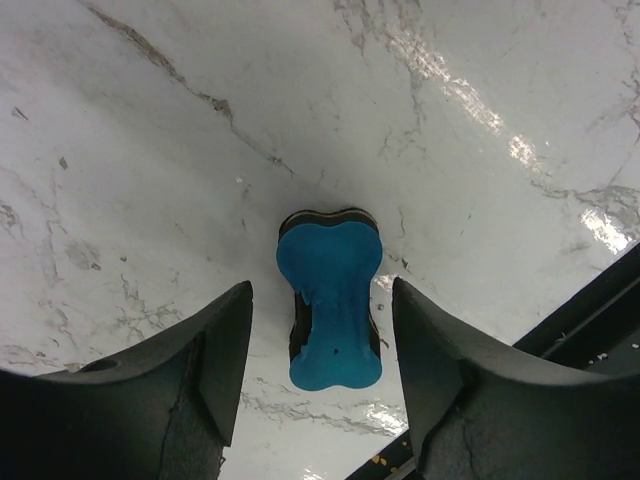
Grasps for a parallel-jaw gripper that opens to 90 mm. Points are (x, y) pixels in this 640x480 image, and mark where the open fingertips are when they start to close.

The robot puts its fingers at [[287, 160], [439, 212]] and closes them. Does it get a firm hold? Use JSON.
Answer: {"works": false, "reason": "slips"}

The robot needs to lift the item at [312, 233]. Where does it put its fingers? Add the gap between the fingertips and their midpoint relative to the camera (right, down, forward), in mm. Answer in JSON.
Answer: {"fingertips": [[268, 298], [399, 291]], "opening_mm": 53, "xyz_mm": [3, 22, 159]}

